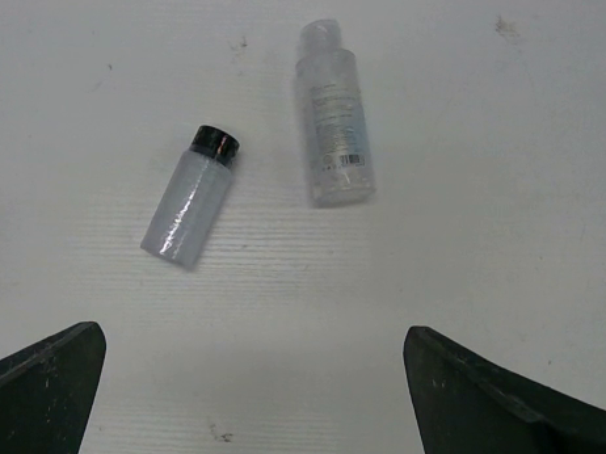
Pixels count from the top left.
to get centred horizontally in the frame, the small vial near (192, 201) needs to go right.
The small vial near (192, 201) reaches the black cap near (215, 143) after moving, by the camera's directions, 1.4 centimetres right, 3.7 centimetres up and 0.3 centimetres forward.
